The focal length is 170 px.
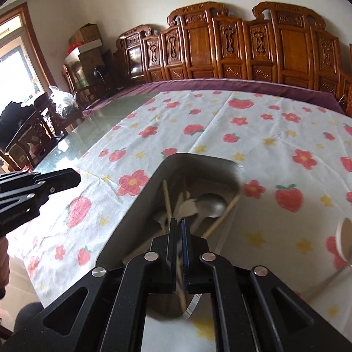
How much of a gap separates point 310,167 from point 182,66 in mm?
1297

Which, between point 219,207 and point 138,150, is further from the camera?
point 138,150

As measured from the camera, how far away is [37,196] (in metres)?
0.105

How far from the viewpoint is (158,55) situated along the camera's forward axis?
1.210 metres

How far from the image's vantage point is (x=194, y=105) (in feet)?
1.643

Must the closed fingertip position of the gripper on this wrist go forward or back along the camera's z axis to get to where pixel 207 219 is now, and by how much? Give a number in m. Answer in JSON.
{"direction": "forward", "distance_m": 0.096}

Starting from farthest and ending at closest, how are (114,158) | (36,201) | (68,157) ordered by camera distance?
1. (68,157)
2. (114,158)
3. (36,201)

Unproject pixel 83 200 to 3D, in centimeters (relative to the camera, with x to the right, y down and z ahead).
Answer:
(-20.1, 5.2, 31.9)

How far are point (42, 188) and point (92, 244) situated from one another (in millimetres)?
161

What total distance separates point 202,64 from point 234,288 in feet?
4.510

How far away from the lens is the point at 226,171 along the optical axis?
23.0 centimetres

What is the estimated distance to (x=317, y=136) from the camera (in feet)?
0.913

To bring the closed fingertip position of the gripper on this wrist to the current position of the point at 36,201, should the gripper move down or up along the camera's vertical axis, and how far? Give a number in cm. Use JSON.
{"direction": "up", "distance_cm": 2.2}

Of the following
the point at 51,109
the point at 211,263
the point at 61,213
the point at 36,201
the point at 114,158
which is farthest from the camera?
the point at 51,109

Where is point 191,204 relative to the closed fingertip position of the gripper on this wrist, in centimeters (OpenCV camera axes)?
(1.8, -0.2, 9.6)

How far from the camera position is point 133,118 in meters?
0.546

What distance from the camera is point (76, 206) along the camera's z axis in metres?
0.313

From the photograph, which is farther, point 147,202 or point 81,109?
point 81,109

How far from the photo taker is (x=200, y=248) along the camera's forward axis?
3.46 inches

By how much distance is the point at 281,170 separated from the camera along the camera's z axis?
0.248m

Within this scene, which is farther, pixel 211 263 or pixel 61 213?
pixel 61 213

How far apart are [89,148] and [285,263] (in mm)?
570

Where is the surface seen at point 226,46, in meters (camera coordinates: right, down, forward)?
(0.356, -0.934, 0.881)

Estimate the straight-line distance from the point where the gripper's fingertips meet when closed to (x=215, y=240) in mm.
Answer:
98

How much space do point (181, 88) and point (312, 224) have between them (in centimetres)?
107.1

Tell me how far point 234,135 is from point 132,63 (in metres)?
1.619

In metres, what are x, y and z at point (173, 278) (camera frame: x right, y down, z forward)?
(-0.001, 0.048, 0.068)
